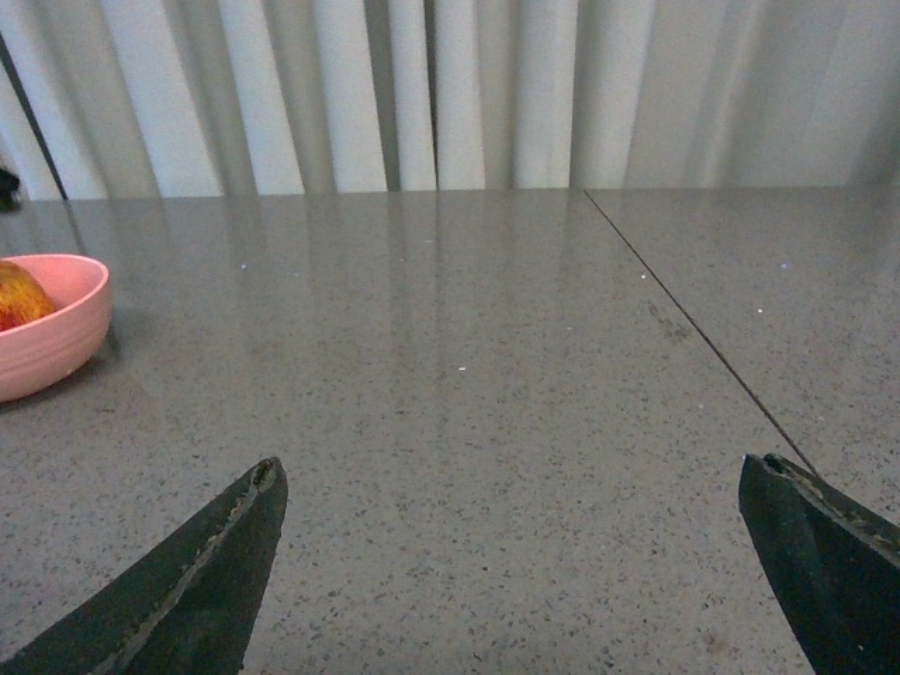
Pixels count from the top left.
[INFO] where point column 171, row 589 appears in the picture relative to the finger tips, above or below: below
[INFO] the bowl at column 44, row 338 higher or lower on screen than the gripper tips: higher
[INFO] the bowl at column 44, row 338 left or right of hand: left
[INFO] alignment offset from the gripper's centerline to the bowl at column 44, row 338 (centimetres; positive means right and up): -22.6, -7.6
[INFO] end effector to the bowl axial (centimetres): 18.2
